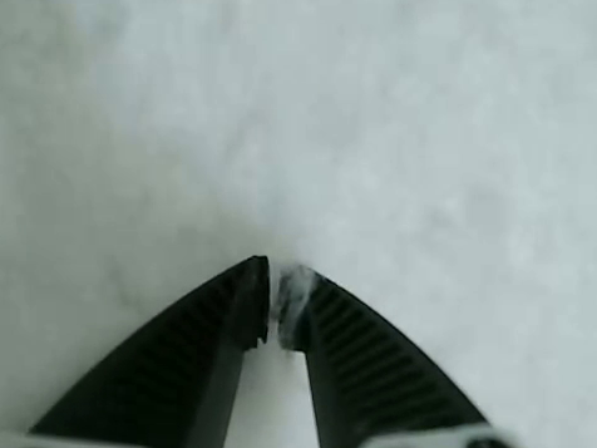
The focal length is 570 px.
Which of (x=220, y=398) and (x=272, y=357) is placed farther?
(x=272, y=357)

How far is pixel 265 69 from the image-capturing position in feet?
0.461

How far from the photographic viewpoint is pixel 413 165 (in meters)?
0.140

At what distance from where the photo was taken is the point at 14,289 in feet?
0.447

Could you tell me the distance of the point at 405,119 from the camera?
0.141 m

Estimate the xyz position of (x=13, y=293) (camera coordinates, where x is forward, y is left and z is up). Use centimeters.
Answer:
(13.6, 6.8, -1.6)

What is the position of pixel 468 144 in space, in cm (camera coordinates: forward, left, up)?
(14.1, -4.2, 2.0)

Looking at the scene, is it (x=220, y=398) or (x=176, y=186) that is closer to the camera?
(x=220, y=398)

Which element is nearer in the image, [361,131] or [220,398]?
[220,398]

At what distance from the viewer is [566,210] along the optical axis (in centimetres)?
14.0

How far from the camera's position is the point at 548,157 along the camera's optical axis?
141 millimetres

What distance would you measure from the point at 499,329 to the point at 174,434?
0.281ft

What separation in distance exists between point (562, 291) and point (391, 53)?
0.233ft

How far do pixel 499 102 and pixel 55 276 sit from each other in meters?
0.116

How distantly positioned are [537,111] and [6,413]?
0.146m

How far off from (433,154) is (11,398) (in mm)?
116

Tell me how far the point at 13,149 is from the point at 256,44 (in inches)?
2.56

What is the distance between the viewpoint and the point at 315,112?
14.0cm

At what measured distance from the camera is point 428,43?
142mm

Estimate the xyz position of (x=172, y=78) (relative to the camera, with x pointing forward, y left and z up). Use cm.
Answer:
(14.0, 3.1, 3.6)

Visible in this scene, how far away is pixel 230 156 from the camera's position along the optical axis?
0.139 m
